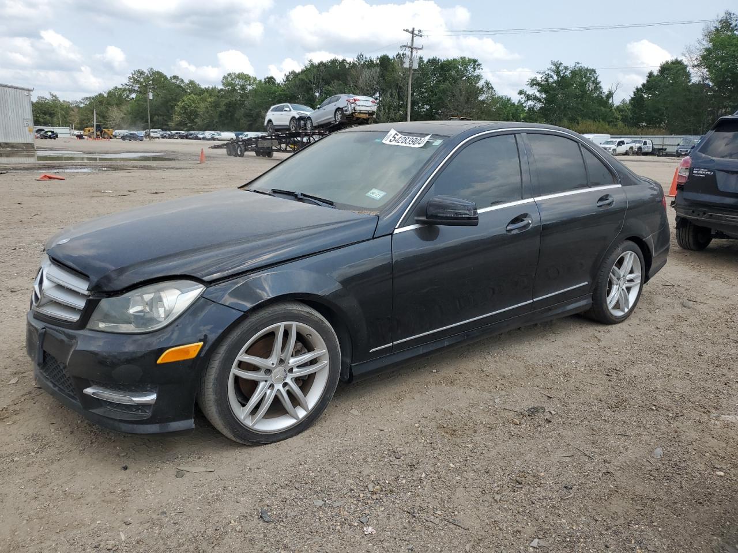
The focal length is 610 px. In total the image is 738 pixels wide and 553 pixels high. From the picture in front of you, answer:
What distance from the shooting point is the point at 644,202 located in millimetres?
5082

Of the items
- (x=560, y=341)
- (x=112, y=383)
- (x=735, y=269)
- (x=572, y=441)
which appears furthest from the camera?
(x=735, y=269)

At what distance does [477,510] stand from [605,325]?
294cm

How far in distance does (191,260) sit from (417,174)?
148cm

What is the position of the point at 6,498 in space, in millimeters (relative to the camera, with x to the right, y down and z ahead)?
(-1559, 956, 2637)

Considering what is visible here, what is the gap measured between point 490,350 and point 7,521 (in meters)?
3.15

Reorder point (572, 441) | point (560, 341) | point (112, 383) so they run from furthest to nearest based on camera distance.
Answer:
point (560, 341) → point (572, 441) → point (112, 383)

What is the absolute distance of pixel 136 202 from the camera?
11.6 m

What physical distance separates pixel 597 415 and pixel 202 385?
7.36 ft

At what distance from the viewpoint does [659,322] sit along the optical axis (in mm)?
5207

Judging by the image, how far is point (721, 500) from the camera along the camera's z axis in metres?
2.76

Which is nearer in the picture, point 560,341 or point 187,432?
point 187,432

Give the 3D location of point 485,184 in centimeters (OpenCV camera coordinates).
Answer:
(76, -61, 402)

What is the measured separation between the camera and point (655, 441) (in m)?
3.27

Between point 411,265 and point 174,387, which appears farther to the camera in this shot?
point 411,265

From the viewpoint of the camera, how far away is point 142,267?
2850mm

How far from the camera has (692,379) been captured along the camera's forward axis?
4086 mm

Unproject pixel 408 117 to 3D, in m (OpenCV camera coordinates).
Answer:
(3.94, -15.85, 61.19)

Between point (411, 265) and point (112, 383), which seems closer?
point (112, 383)

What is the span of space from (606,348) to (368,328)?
2.19 meters

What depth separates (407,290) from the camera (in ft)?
11.5

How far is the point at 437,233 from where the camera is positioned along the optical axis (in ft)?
11.8

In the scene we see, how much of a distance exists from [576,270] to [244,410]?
108 inches
